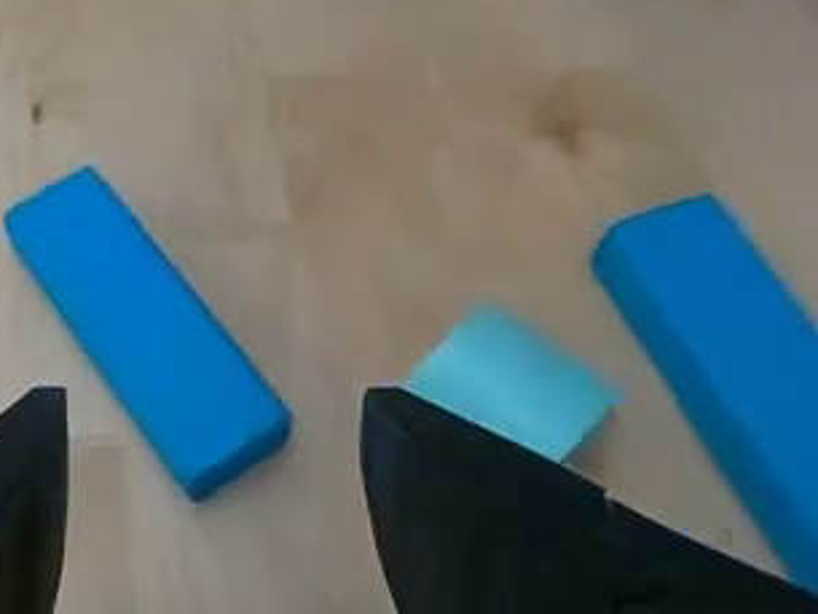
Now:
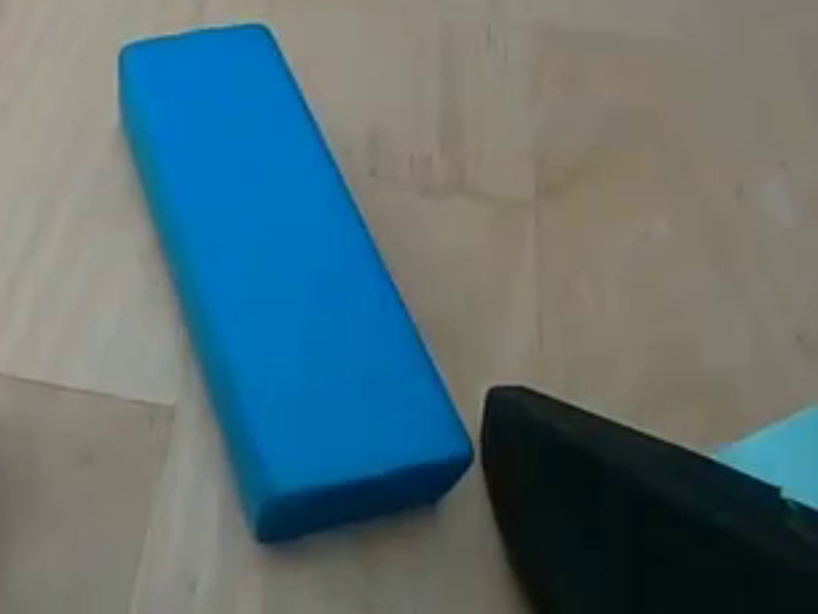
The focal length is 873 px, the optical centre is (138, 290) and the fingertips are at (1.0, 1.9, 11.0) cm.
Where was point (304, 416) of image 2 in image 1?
[192, 423]
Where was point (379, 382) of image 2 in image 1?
[227, 391]
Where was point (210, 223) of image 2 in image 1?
[101, 323]
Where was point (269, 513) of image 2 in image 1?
[193, 483]
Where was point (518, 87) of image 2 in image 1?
[265, 133]
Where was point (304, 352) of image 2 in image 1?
[180, 386]
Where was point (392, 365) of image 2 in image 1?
[231, 379]
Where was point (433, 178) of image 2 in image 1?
[225, 222]
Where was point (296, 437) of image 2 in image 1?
[191, 436]
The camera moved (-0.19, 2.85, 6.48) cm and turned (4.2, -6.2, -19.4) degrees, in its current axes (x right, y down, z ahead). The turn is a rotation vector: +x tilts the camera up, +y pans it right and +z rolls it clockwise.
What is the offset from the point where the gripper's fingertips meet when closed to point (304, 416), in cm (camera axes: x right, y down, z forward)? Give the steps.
Same point in image 1: (192, 423)
Lens distortion: small
Without the rotation = (192, 423) rotated by (-4.2, 6.2, 19.4) degrees = (228, 517)
Disparity in y = 517 - 416 = 101 px
Pixels from centre = 517 - 290 = 227 px
Depth = (focal length * move down - pixels from centre * move ahead) / disparity = (873 * 2.85 - 227 * 6.48) / 101 = (2488.05 - 1470.96) / 101 = 1017.09 / 101 = 10.1 cm
Right of the camera = (x - centre x) * depth / focal length = (304 - 138) * 10.1 / 873 = 1.9 cm
Down from the camera = (y - centre y) * depth / focal length = (416 - 290) * 10.1 / 873 = 1.5 cm
From the fingertips = (right, down, depth) - fingertips = (1.9, 1.5, 10.1) - (1.0, 1.9, 11.0) = (0.9, -0.4, -0.9) cm
Would closing now pinch that exact spot? yes
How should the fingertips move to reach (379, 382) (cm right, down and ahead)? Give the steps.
Same point in image 1: (227, 391)
Lens distortion: small
Without the rotation = (227, 391) rotated by (-4.2, 6.2, 19.4) degrees = (273, 498)
Disparity in y = 498 - 382 = 116 px
Pixels from centre = 498 - 290 = 208 px
Depth = (focal length * move down - pixels from centre * move ahead) / disparity = (873 * 2.85 - 208 * 6.48) / 116 = (2488.05 - 1347.84) / 116 = 1140.21 / 116 = 9.8 cm
Right of the camera = (x - centre x) * depth / focal length = (379 - 138) * 9.8 / 873 = 2.7 cm
Down from the camera = (y - centre y) * depth / focal length = (382 - 290) * 9.8 / 873 = 1.0 cm
From the fingertips = (right, down, depth) - fingertips = (2.7, 1.0, 9.8) - (1.0, 1.9, 11.0) = (1.7, -0.9, -1.2) cm
Would closing now pinch that exact spot? maybe
